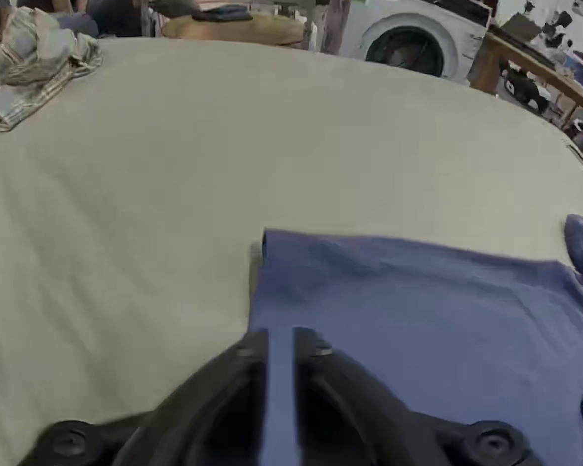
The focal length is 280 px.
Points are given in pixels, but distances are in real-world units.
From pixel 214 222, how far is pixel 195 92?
259 mm

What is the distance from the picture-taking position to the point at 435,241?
26.9 cm

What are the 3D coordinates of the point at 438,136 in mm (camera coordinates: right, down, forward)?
(248, -156, 416)

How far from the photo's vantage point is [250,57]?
20.07 inches

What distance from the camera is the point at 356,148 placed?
1.137 feet

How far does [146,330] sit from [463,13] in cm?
128.8

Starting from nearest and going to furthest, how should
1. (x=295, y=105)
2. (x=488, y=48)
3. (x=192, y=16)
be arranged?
(x=295, y=105), (x=488, y=48), (x=192, y=16)

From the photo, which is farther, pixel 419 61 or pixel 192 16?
pixel 192 16

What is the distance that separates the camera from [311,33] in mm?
1019

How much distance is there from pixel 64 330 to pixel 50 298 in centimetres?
3.1

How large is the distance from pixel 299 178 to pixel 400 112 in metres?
0.281

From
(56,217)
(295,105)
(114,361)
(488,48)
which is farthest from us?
(488,48)

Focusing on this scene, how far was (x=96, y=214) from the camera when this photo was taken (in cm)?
22.0

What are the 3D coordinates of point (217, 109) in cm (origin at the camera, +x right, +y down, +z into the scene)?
(-10.1, -16.8, 35.3)

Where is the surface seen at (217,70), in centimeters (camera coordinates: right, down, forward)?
(-13.3, -29.4, 44.3)

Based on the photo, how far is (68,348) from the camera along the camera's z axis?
5.95 inches

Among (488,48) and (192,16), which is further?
(192,16)

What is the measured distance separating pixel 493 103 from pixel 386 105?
49.3 cm

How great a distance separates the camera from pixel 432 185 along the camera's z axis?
12.83 inches

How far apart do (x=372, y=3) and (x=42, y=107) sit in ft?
3.357

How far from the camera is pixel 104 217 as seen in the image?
220mm

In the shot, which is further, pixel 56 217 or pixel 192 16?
pixel 192 16

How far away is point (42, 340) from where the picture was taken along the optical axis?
14.7 cm
